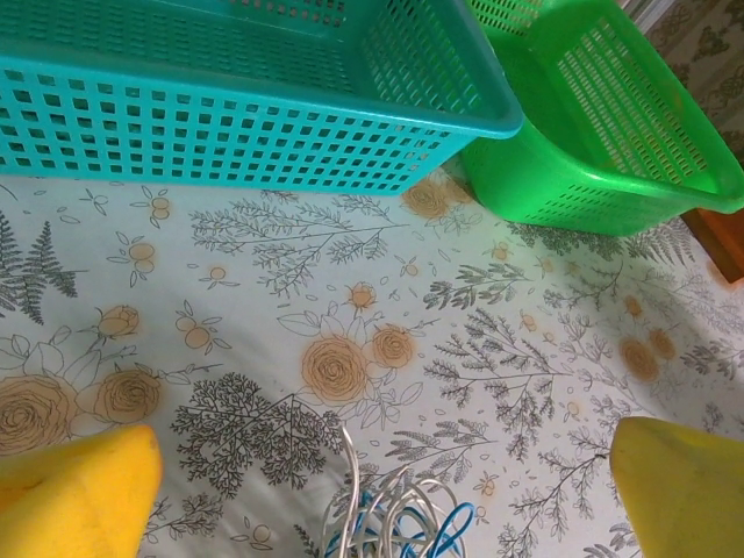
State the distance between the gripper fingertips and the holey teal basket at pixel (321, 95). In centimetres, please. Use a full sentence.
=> Right now, the holey teal basket at pixel (321, 95) is 17.5 centimetres from the gripper tips.
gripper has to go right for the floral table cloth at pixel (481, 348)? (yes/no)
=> yes
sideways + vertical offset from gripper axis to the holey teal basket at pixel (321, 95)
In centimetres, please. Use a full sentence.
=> To line the gripper up with the holey teal basket at pixel (321, 95) in its own frame, it should move 2.9 centimetres left and 5.7 centimetres up.
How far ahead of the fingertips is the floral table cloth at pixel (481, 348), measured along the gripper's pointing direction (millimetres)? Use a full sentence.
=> For the fingertips to be even with the floral table cloth at pixel (481, 348), the arm must advance 191 millimetres.
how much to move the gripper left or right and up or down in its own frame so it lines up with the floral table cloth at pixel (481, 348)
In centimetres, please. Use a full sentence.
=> The alignment correction needed for the floral table cloth at pixel (481, 348) in gripper coordinates is 7.0 centimetres right and 10.6 centimetres down.
